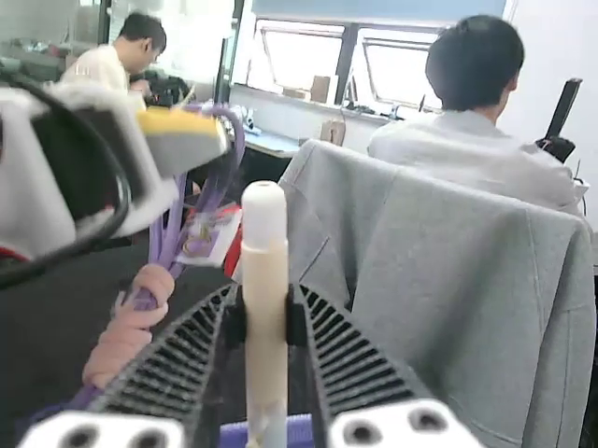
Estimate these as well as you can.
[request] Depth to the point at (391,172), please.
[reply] 25.8 inches
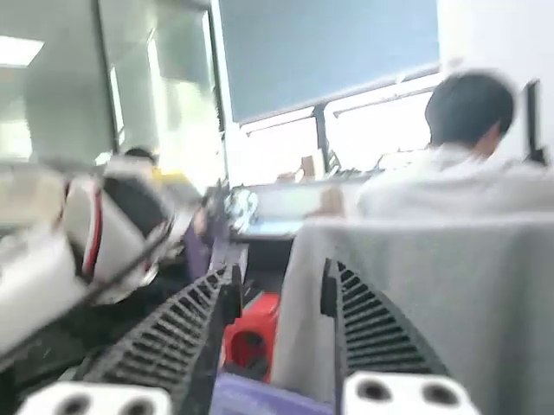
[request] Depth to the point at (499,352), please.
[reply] 20.8 inches
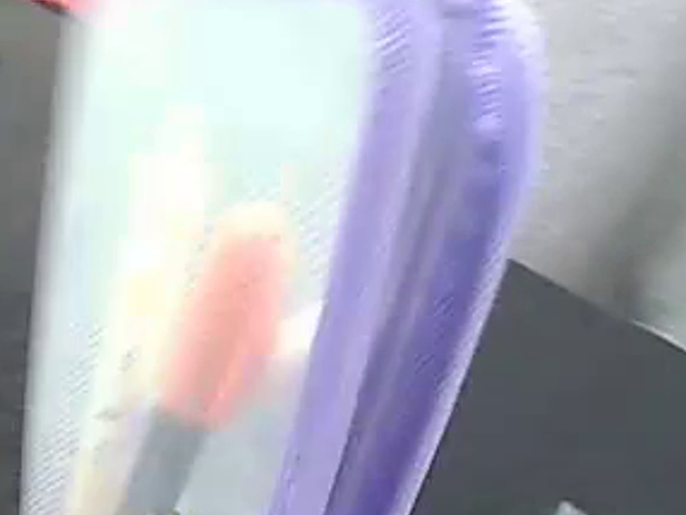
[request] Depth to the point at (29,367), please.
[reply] 15.3 inches
